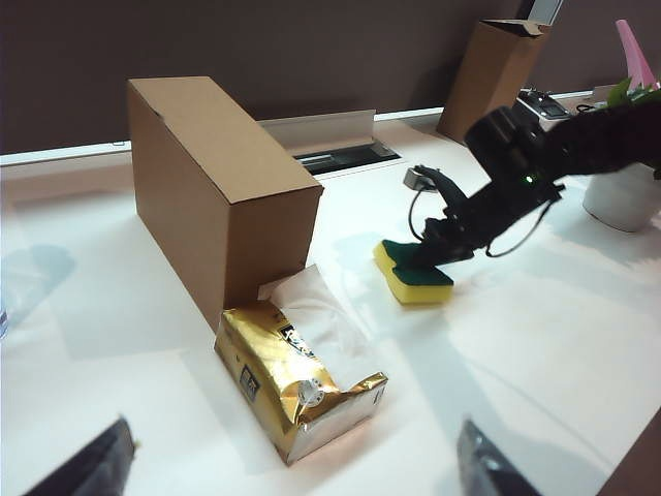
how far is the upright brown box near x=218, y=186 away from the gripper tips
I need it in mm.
309
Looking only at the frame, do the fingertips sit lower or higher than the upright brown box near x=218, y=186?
lower
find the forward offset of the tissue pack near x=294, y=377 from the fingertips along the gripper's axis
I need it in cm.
22
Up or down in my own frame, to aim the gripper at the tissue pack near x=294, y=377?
down
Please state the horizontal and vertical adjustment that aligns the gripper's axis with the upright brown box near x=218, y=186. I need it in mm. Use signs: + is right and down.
[-91, 59]
